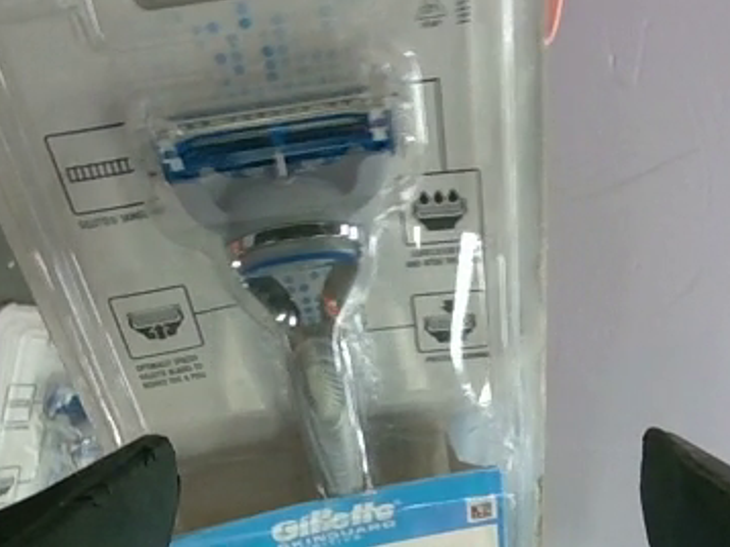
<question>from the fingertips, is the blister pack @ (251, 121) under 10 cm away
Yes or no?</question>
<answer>yes</answer>
